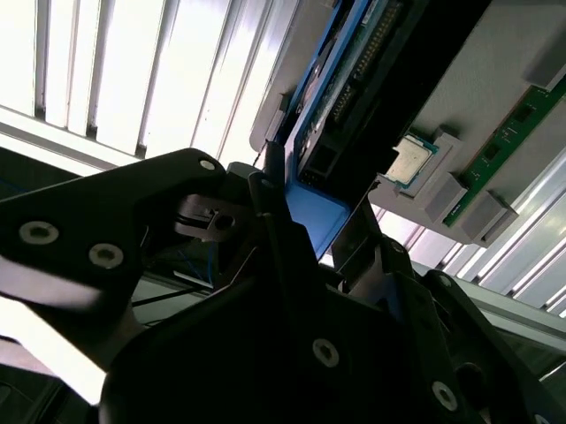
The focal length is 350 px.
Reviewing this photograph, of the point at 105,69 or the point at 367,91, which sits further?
the point at 105,69

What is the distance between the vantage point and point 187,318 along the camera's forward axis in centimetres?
6.7

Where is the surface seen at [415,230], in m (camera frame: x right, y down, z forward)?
(0.114, 0.017, 0.298)

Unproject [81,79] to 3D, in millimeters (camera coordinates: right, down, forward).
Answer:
(-145, -95, 252)

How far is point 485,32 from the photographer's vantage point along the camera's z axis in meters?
0.214

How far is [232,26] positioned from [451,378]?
9.05 inches

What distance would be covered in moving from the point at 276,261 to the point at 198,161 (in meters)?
0.045

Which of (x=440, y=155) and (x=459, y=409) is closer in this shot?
(x=459, y=409)

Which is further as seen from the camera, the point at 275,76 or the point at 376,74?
the point at 275,76

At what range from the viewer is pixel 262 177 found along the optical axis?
0.386 feet

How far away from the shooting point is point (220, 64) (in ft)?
0.789

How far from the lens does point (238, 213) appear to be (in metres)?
0.106

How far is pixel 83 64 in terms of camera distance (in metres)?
0.247

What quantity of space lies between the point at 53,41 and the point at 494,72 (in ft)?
0.978

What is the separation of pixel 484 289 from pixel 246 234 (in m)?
0.304

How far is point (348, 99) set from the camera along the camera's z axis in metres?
0.101

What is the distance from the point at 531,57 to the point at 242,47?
0.186 m

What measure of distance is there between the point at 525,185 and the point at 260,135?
20.5 centimetres

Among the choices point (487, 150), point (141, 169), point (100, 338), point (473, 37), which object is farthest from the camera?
point (487, 150)

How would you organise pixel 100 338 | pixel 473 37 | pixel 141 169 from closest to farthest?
pixel 100 338 < pixel 141 169 < pixel 473 37

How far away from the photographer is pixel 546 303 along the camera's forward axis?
13.03 inches

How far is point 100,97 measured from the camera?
258mm

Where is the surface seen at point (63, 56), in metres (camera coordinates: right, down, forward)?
(-0.155, -0.108, 0.245)
